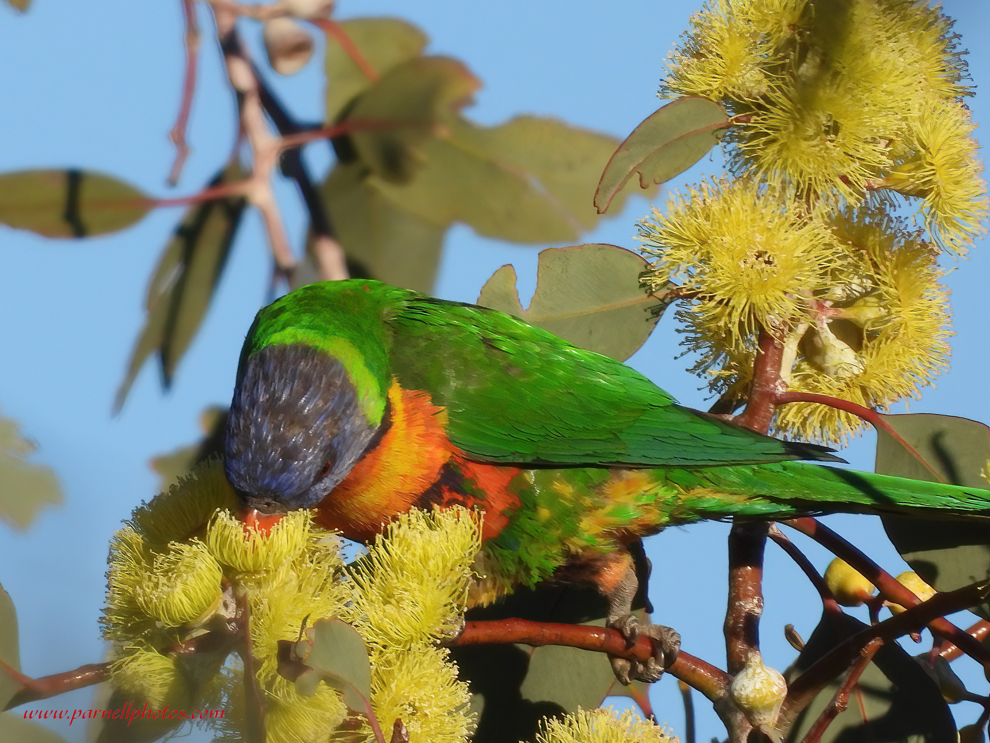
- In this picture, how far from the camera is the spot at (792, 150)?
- 39.7 cm
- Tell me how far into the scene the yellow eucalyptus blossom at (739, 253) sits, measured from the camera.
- 39.6 cm
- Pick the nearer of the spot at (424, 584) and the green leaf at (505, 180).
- the spot at (424, 584)
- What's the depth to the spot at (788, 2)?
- 39.6 cm
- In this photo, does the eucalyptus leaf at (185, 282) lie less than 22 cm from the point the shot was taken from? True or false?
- false
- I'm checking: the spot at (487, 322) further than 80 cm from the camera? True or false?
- false
